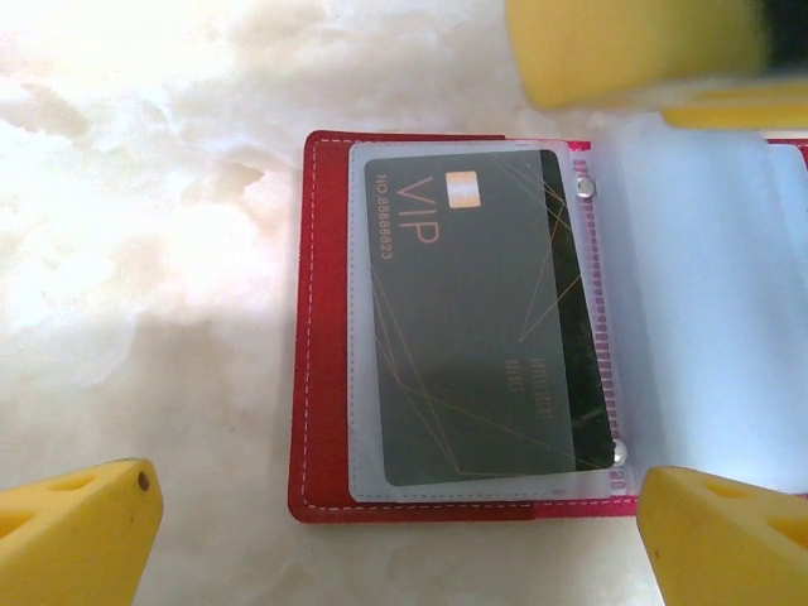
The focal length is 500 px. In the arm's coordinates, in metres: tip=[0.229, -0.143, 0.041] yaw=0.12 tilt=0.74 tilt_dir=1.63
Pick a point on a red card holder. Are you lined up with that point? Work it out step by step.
Red card holder: pixel (321, 499)
Where the gripper would land if it went straight down: (393, 481)
Gap right in the image ≈ -0.017 m
Gap up in the image ≈ -0.004 m
Image right, in the arm's axes = (cos(yaw), sin(yaw)) = (cos(0.12), sin(0.12)) = (0.993, 0.120)
Image up, in the arm's axes = (-sin(yaw), cos(yaw)) = (-0.120, 0.993)
Move = gap right * image right + gap up * image up = -0.017 * (0.993, 0.120) + (-0.004) * (-0.120, 0.993) = (-0.016, -0.006) m
Target = tip + move = (0.229, -0.143) + (-0.016, -0.006) = (0.213, -0.149) m
Length of the move = sqrt((-0.016)^2 + (-0.006)^2) = 0.017 m
Lined up (within 0.02 m)? 0.017 < 0.02, so yes
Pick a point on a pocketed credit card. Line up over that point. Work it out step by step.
Pocketed credit card: pixel (493, 392)
Where the gripper would land if it went straight down: (393, 481)
Gap right in the image ≈ 0.024 m
Gap up in the image ≈ 0.020 m
Image right, in the arm's axes = (cos(yaw), sin(yaw)) = (cos(0.12), sin(0.12)) = (0.993, 0.120)
Image up, in the arm's axes = (-sin(yaw), cos(yaw)) = (-0.120, 0.993)
Move = gap right * image right + gap up * image up = 0.024 * (0.993, 0.120) + 0.020 * (-0.120, 0.993) = (0.021, 0.023) m
Target = tip + move = (0.229, -0.143) + (0.021, 0.023) = (0.250, -0.120) m
Length of the move = sqrt(0.021^2 + 0.023^2) = 0.031 m
Lined up already (within 0.02 m)? 0.031 >= 0.02, so no
